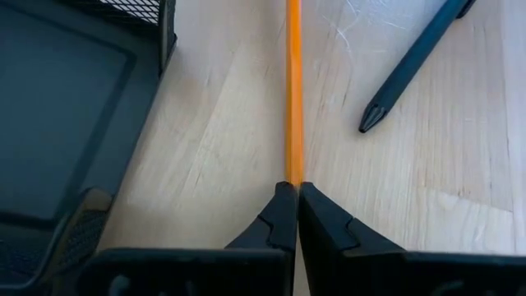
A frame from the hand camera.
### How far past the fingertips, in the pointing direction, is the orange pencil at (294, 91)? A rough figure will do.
1 in ahead.

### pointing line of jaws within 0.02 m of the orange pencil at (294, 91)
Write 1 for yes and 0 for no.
0

